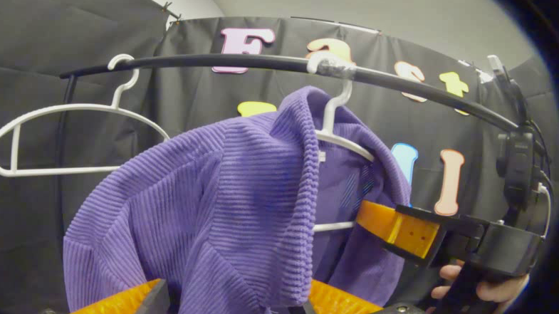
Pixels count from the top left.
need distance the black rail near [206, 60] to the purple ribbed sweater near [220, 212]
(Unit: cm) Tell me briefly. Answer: 21.5 centimetres
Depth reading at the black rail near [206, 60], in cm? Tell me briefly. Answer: Roughly 25.0 centimetres from the viewpoint.
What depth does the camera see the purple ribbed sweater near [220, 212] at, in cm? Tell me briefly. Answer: Somewhere near 14.1 centimetres.
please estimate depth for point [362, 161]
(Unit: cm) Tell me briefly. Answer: About 26.8 centimetres from the camera.
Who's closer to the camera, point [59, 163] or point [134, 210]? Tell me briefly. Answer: Point [134, 210], by the look of it.
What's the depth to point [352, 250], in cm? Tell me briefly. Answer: Maybe 25.4 centimetres.
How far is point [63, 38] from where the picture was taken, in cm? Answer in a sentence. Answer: It's about 51.6 centimetres away.
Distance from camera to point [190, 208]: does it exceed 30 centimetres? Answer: no
